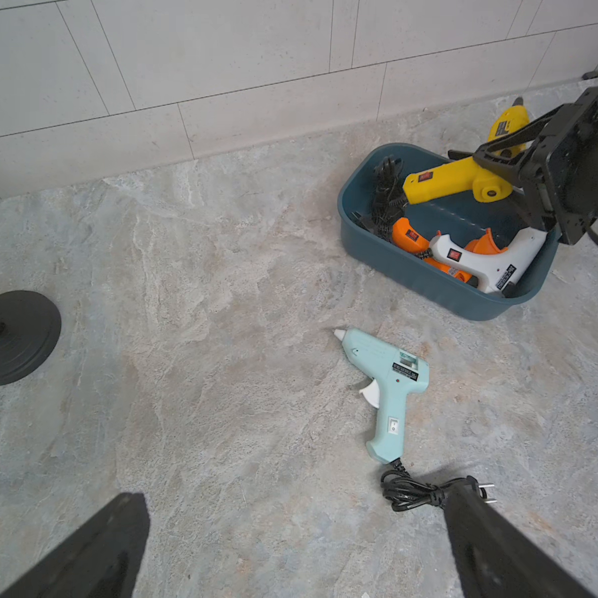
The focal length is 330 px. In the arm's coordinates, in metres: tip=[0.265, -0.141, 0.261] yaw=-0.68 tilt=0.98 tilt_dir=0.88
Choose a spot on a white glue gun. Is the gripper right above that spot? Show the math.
White glue gun: pixel (500, 268)
Where the gripper would land: (297, 511)
Error right in the picture ≈ 0.231 m
Error up in the picture ≈ 0.223 m
Picture right, in the arm's axes = (cos(yaw), sin(yaw)) = (cos(-0.68), sin(-0.68)) = (0.778, -0.629)
Picture up, in the arm's axes = (-sin(yaw), cos(yaw)) = (0.629, 0.778)
Move = error right * picture right + error up * picture up = 0.231 * (0.778, -0.629) + 0.223 * (0.629, 0.778) = (0.320, 0.028) m
Target = tip + move = (0.265, -0.141) + (0.320, 0.028) = (0.585, -0.113) m
Length of the move = sqrt(0.320^2 + 0.028^2) = 0.321 m
Lined up (within 0.02 m)? 0.321 >= 0.02, so no
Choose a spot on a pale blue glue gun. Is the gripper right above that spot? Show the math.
Pale blue glue gun: pixel (397, 370)
Where the gripper would land: (297, 511)
Error right in the picture ≈ 0.105 m
Error up in the picture ≈ 0.120 m
Picture right, in the arm's axes = (cos(yaw), sin(yaw)) = (cos(-0.68), sin(-0.68)) = (0.778, -0.629)
Picture up, in the arm's axes = (-sin(yaw), cos(yaw)) = (0.629, 0.778)
Move = error right * picture right + error up * picture up = 0.105 * (0.778, -0.629) + 0.120 * (0.629, 0.778) = (0.157, 0.027) m
Target = tip + move = (0.265, -0.141) + (0.157, 0.027) = (0.422, -0.114) m
Length of the move = sqrt(0.157^2 + 0.027^2) = 0.159 m
Lined up (within 0.02 m)? 0.159 >= 0.02, so no
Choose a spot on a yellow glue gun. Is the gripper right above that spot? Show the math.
Yellow glue gun: pixel (460, 175)
Where the gripper would land: (297, 511)
Error right in the picture ≈ 0.178 m
Error up in the picture ≈ 0.294 m
Picture right, in the arm's axes = (cos(yaw), sin(yaw)) = (cos(-0.68), sin(-0.68)) = (0.778, -0.629)
Picture up, in the arm's axes = (-sin(yaw), cos(yaw)) = (0.629, 0.778)
Move = error right * picture right + error up * picture up = 0.178 * (0.778, -0.629) + 0.294 * (0.629, 0.778) = (0.323, 0.117) m
Target = tip + move = (0.265, -0.141) + (0.323, 0.117) = (0.588, -0.024) m
Length of the move = sqrt(0.323^2 + 0.117^2) = 0.344 m
Lined up (within 0.02 m)? 0.344 >= 0.02, so no
